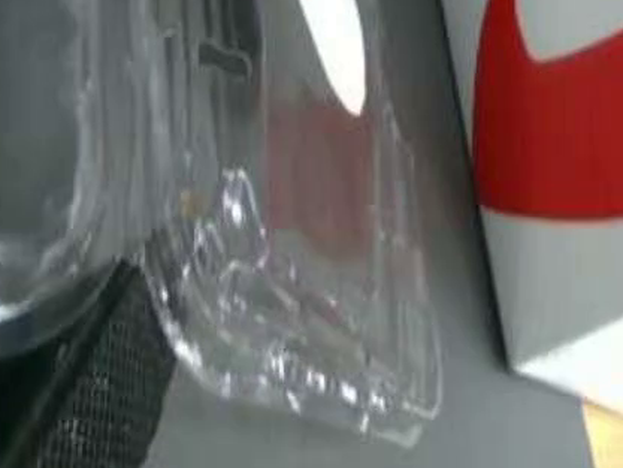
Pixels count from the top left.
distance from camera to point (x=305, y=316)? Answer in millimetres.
175 mm
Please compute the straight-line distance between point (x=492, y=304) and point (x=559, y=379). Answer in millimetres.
37 mm
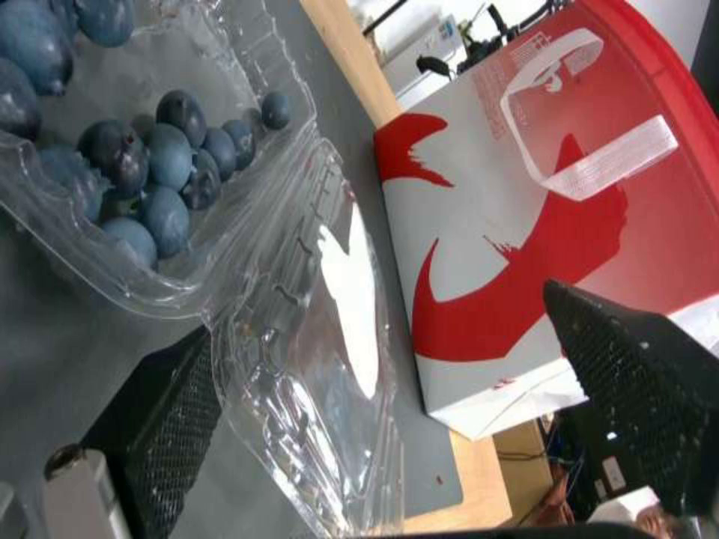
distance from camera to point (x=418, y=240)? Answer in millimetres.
414 mm
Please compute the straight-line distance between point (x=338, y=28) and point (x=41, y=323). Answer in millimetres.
524 mm
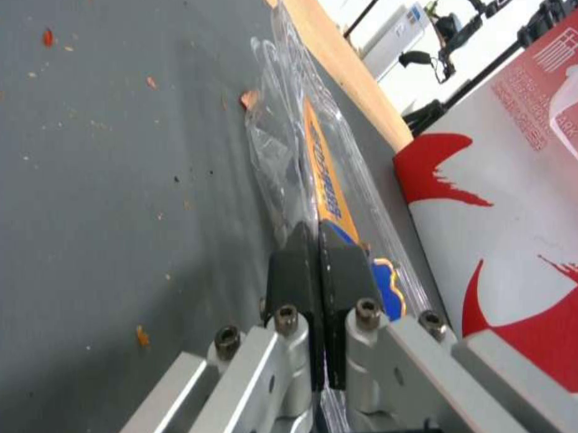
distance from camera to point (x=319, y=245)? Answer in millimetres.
139 mm
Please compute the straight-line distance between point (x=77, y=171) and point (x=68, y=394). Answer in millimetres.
51 mm
